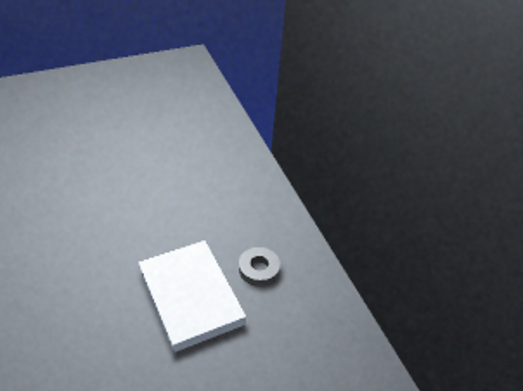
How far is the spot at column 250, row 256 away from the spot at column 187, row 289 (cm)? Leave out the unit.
12.6

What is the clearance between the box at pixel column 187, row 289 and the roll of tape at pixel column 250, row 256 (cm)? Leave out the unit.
3.3

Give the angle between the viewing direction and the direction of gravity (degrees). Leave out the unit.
46

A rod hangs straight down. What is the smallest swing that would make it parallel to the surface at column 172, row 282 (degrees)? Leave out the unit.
90

